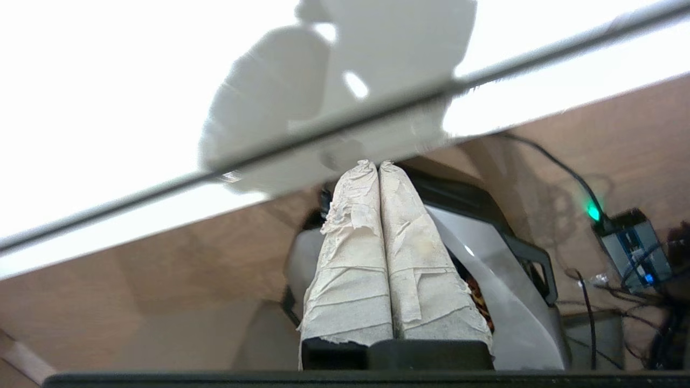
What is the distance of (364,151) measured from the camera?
35.5 cm

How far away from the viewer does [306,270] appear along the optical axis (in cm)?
70.5
